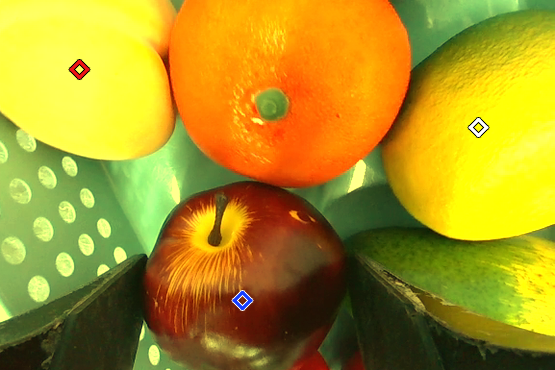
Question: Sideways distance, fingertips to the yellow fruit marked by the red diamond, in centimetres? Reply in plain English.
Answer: I'd say 4.6 cm left.

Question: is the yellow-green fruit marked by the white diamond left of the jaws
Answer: no

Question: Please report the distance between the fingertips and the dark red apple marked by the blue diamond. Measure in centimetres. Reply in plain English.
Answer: Around 4.3 cm to the dark red apple marked by the blue diamond.

